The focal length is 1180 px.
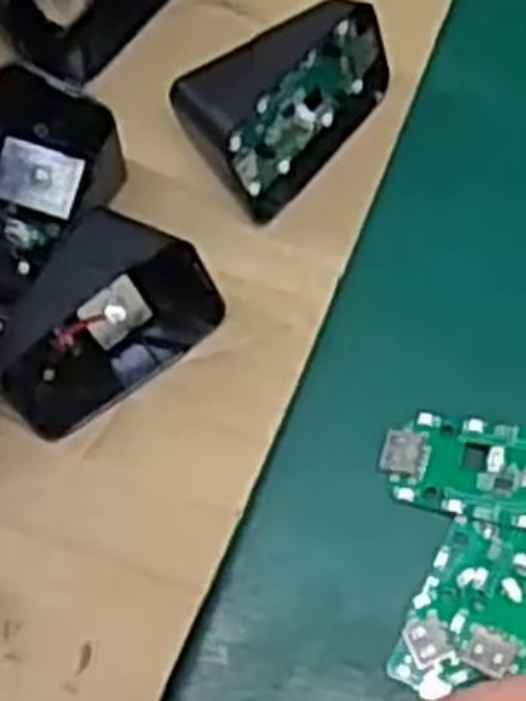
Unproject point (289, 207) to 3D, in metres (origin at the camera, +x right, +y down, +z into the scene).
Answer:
(0.009, -0.046, 0.395)

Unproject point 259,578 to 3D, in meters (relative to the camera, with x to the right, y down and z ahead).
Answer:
(-0.001, 0.069, 0.355)

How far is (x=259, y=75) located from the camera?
0.369 metres

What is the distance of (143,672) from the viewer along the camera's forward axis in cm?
33.2

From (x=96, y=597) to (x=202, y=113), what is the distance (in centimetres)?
14.8

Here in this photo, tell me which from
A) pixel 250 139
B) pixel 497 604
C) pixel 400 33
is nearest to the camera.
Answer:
pixel 497 604

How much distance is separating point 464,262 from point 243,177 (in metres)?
0.077

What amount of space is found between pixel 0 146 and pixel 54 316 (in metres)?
0.071

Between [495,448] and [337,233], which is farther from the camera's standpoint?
[337,233]

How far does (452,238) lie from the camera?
393 mm

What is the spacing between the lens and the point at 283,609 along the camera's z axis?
350 millimetres

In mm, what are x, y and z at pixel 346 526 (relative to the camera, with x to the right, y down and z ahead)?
(25, 54, 355)

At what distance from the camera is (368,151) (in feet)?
1.308

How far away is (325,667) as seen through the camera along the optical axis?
340 mm

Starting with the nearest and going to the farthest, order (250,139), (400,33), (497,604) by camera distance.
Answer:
1. (497,604)
2. (250,139)
3. (400,33)

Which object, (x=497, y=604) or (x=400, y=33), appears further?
(x=400, y=33)

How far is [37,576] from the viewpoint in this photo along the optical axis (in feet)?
1.159

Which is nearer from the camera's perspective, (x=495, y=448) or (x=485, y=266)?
(x=495, y=448)

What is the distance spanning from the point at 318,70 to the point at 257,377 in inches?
3.94

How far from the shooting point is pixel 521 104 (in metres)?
0.405

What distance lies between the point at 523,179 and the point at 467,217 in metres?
0.024

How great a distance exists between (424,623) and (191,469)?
3.32 inches

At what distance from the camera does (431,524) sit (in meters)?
0.350
